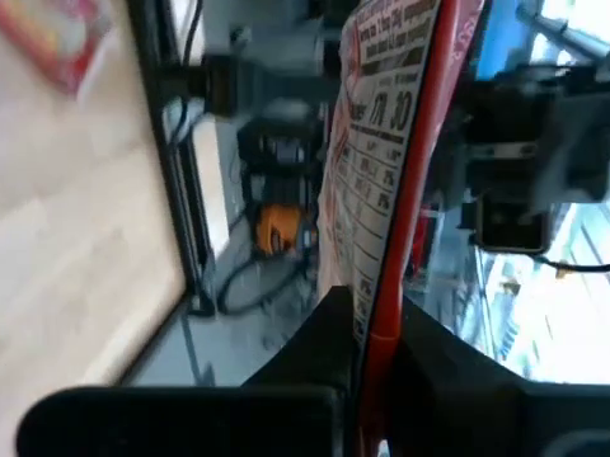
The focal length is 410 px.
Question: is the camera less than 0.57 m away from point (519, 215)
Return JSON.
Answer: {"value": true}

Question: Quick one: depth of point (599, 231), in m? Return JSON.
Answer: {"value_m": 3.63}

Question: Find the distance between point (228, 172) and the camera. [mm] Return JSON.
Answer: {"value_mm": 2955}

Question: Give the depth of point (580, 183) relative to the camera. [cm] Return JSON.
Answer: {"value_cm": 21}

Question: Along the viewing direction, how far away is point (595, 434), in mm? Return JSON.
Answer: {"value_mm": 35}

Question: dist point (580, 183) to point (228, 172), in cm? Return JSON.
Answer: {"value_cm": 286}

